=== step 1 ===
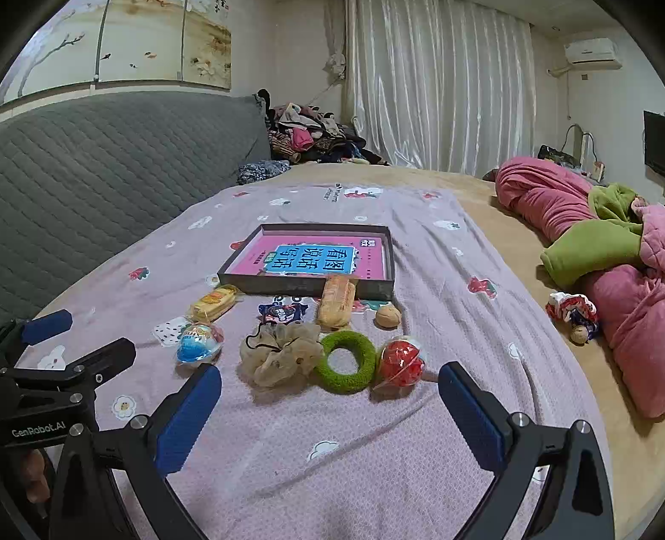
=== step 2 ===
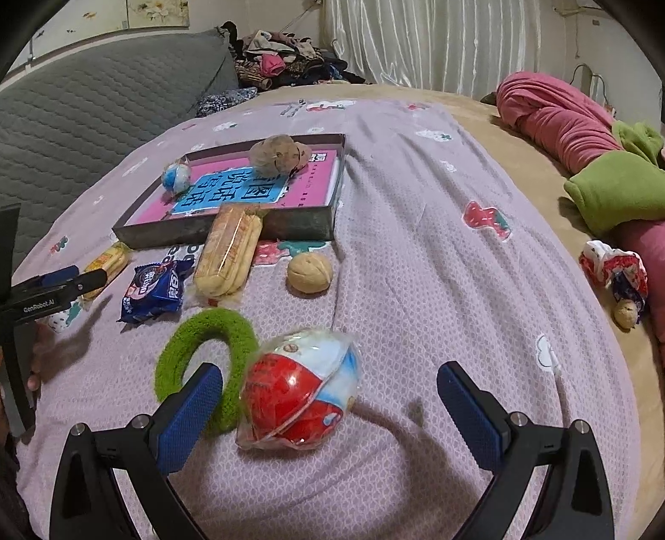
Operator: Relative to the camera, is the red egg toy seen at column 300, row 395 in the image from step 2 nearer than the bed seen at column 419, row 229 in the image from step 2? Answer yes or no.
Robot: Yes
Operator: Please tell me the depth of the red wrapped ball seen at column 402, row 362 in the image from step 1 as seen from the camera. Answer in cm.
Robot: 22.9
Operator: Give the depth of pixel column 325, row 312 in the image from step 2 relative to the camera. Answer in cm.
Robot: 18.1
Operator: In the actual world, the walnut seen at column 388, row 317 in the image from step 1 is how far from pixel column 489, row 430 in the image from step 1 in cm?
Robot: 27.9
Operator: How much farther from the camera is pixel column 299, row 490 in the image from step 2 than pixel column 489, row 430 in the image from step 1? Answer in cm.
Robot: 3.7
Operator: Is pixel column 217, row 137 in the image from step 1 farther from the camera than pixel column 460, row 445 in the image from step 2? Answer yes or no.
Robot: Yes
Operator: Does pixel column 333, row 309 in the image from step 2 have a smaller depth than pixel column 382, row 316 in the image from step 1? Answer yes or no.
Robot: Yes
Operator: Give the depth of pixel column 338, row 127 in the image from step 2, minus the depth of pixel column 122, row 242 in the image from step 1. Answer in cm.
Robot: -17.6
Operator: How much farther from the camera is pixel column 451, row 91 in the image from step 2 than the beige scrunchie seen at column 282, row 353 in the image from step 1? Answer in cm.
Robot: 170.5
